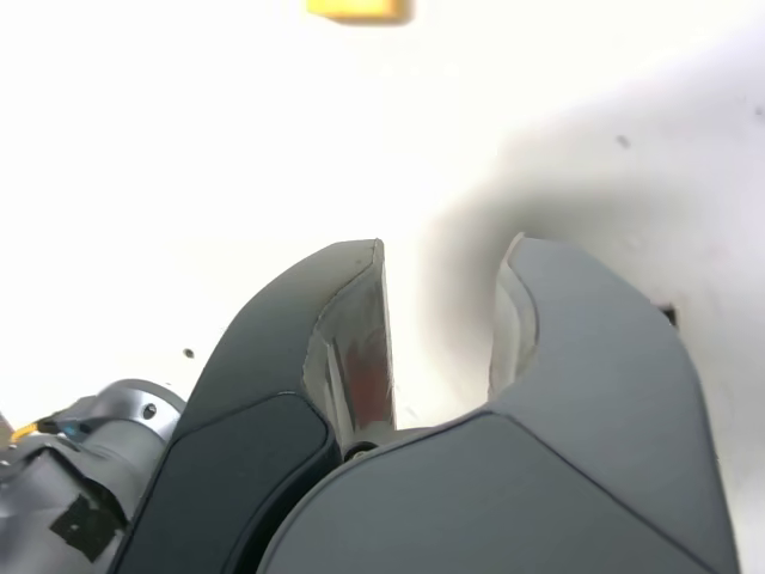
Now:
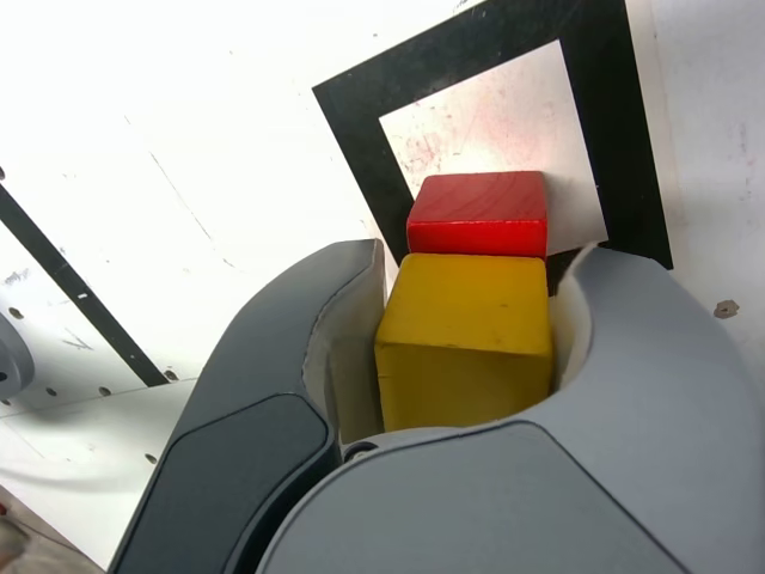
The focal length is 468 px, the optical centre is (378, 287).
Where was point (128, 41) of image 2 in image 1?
[395, 291]
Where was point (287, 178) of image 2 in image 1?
[470, 371]
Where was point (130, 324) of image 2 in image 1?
hidden
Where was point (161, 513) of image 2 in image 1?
on the gripper
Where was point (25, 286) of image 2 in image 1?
hidden
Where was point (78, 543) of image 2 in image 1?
out of view
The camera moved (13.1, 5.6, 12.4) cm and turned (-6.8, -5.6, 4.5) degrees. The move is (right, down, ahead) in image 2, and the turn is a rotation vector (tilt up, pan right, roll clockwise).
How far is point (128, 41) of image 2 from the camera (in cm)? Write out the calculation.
Same point in image 1: (395, 291)
Lens distortion: small
With the camera's turn undone = (395, 291) rotated by (6.8, 5.6, -4.5) degrees = (439, 232)
Parallax in x = 439 − 128 = 311 px
Pixels from centre = 439 − 378 = 61 px
Depth = (focal length × move right − pixels from centre × move ahead) / parallax = (468 × 13.1 − 61 × 12.4) / 311 = (6130.8 − 756.4) / 311 = 5374.4 / 311 = 17.3 cm
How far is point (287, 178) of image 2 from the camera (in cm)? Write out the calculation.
Same point in image 1: (470, 371)
Lens distortion: small
With the camera's turn undone = (470, 371) rotated by (6.8, 5.6, -4.5) degrees = (521, 307)
Parallax in x = 521 − 287 = 234 px
Pixels from centre = 521 − 378 = 143 px
Depth = (focal length × move right − pixels from centre × move ahead) / parallax = (468 × 13.1 − 143 × 12.4) / 234 = (6130.8 − 1773.2) / 234 = 4357.6 / 234 = 18.6 cm
